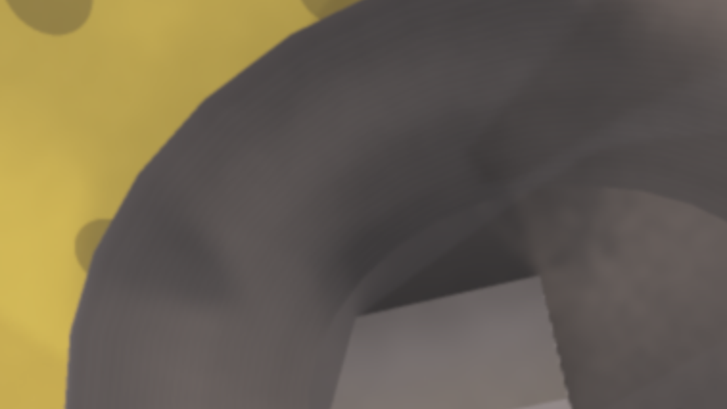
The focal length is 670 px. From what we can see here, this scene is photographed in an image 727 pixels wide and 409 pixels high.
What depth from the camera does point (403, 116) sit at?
119mm

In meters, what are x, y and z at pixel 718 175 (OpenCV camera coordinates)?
(0.068, -0.006, 0.121)

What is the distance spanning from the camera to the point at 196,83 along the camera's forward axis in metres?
0.14

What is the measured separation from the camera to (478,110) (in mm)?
118

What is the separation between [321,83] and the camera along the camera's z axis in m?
0.11

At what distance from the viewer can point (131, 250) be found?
12.8 centimetres

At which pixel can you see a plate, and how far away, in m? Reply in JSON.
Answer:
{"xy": [660, 227], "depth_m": 0.129}

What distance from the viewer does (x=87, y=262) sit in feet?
0.51

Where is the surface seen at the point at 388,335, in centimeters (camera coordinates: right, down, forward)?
(0.5, 2.6, 13.5)

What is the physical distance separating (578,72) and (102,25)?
0.09 meters

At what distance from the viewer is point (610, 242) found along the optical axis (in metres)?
0.13

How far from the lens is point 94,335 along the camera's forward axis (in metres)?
0.14
